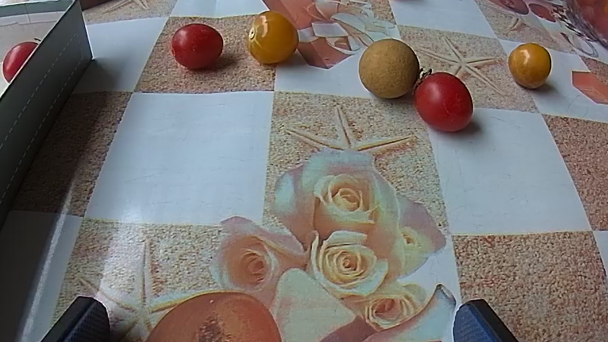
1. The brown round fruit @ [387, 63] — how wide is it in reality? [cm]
approx. 2.4 cm
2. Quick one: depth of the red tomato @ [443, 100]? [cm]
approx. 14.7 cm
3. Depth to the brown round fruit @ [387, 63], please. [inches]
approx. 6.1 in
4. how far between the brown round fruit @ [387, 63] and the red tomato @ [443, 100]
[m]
approx. 0.026 m
